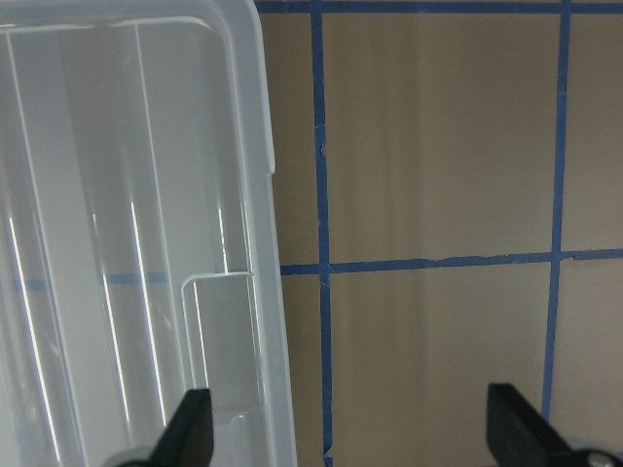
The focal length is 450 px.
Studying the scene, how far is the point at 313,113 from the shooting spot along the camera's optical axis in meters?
0.41

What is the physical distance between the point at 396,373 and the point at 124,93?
0.37 meters

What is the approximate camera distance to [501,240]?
450 millimetres

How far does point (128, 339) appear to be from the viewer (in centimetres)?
43.1

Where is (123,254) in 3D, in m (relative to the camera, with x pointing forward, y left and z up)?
(0.417, 0.180, -0.022)

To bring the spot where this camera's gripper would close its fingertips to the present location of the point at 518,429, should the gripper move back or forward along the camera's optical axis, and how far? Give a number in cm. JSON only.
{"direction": "back", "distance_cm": 3.7}

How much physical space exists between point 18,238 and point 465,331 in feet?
1.44

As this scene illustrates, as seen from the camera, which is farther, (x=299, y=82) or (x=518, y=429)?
(x=299, y=82)

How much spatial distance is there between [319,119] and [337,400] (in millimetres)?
283

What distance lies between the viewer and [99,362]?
0.43m

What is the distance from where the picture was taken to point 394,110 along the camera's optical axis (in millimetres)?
418

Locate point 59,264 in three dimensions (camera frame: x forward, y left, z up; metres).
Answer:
(0.413, 0.237, -0.031)

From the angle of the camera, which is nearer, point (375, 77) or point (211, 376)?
point (375, 77)

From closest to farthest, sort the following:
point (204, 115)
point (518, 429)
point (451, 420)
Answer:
1. point (518, 429)
2. point (204, 115)
3. point (451, 420)

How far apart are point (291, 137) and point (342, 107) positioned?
5.4 centimetres

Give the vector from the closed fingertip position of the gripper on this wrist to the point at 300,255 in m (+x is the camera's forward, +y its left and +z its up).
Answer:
(0.274, 0.027, 0.036)

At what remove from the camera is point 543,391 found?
485mm

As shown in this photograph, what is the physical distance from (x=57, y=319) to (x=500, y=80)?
1.552ft

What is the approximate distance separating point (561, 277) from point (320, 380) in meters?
0.27

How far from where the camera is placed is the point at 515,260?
45.5 cm

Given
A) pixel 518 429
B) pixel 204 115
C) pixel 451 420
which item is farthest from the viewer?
pixel 451 420

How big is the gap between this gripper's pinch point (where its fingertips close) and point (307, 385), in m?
0.31

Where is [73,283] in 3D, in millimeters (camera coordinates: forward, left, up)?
(417, 226, -49)

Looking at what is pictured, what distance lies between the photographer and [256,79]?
22.4 centimetres

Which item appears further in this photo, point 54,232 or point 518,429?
point 54,232

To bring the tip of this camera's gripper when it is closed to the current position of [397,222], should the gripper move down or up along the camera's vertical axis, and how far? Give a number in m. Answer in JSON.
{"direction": "up", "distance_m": 0.068}

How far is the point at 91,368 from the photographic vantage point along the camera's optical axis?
1.418 ft
